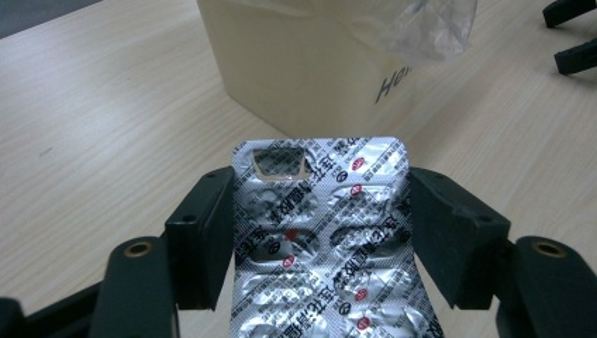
The surface at 510,265 and the surface at 86,178 sit about 26.2 cm from each other.
From the camera's viewpoint, the closer of the surface at 186,179 and the surface at 510,265 is the surface at 510,265.
Looking through the camera, the surface at 123,161 is about 23.7 cm away.
Looking through the camera, the surface at 437,300 is about 17.6 cm away.
In the real scene, the surface at 186,179 and the surface at 478,138 are separated by 23.1 cm, point to point.
From the lens, the surface at 513,280 is about 6.3 cm away.
Looking through the camera, the surface at 478,138 is about 24.6 cm away.
From the viewpoint of this photo, the surface at 86,178 is 22.8 cm away.
